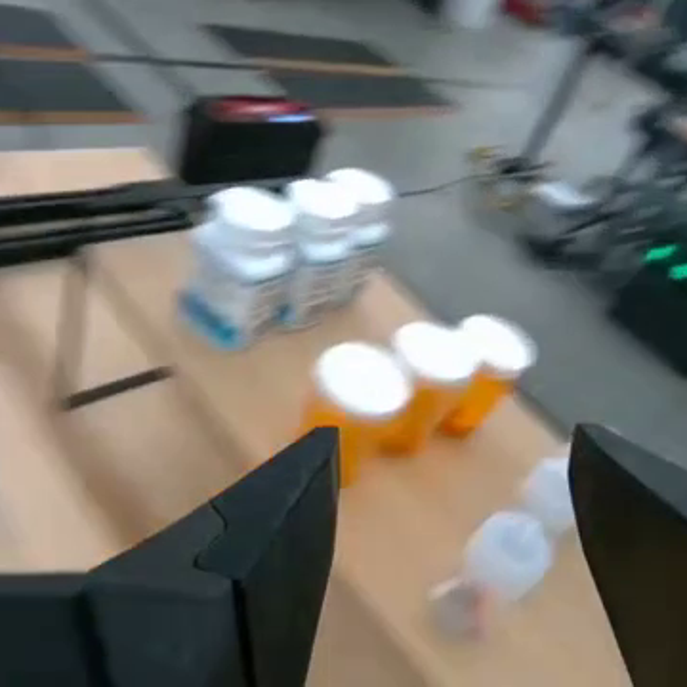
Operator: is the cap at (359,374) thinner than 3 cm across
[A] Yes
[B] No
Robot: B
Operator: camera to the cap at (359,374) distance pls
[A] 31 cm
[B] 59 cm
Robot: A
